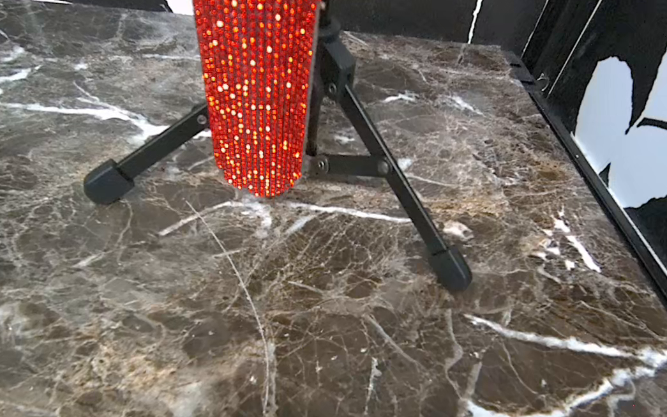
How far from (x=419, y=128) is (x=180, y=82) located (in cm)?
16.7

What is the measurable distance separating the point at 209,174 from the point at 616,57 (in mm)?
359

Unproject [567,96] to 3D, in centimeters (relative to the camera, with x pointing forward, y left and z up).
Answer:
(45.0, -22.9, 9.8)

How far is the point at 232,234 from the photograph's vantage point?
0.727 ft

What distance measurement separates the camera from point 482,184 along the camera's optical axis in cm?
28.2

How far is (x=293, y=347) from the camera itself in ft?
0.597

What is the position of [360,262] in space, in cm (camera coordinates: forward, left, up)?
(22.2, -1.4, -2.8)

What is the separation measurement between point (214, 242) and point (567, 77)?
1.301 ft

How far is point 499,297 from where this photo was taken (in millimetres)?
220

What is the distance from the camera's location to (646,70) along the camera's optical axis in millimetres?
365

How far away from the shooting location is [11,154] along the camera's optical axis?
0.236m

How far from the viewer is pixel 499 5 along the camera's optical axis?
43.8 cm

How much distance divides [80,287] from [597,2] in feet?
1.514

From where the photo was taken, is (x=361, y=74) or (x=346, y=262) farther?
(x=361, y=74)

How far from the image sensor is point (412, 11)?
0.434 m

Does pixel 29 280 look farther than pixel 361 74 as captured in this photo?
No

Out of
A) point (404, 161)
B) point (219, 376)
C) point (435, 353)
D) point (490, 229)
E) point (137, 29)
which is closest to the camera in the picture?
point (219, 376)

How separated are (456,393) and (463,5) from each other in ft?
1.187

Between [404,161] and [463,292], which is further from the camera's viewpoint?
[404,161]

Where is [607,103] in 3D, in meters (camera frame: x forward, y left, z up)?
(0.401, -0.240, 0.082)

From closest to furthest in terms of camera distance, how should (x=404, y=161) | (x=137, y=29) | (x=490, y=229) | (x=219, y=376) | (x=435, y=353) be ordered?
(x=219, y=376) < (x=435, y=353) < (x=490, y=229) < (x=404, y=161) < (x=137, y=29)

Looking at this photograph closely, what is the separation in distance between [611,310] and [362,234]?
0.137 m

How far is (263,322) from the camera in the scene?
18.8 cm
